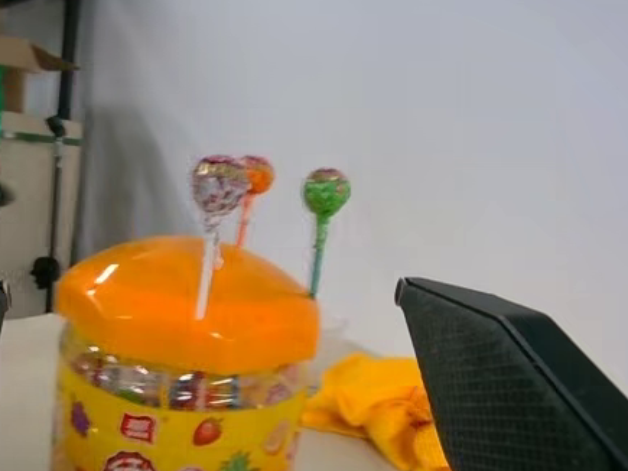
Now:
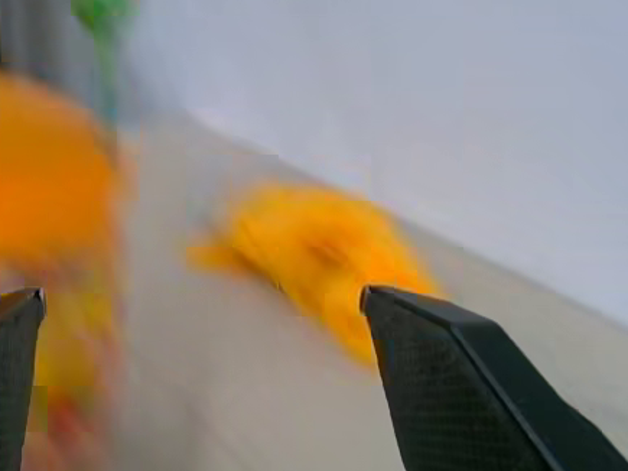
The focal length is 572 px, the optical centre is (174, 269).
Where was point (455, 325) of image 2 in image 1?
on the gripper
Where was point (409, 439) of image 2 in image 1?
on the gripper
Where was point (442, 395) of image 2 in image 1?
on the gripper
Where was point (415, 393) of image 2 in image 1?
on the gripper
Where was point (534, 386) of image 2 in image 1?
on the gripper
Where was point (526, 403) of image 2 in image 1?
on the gripper
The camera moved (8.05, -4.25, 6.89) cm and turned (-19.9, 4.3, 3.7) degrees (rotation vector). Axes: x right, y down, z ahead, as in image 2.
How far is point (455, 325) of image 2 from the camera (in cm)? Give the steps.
Match in image 1: it moves with the camera, so can't triangulate
Depth by eye ≈ 7.5 cm
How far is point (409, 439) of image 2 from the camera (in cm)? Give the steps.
Match in image 1: it moves with the camera, so can't triangulate
Depth by eye ≈ 8.5 cm
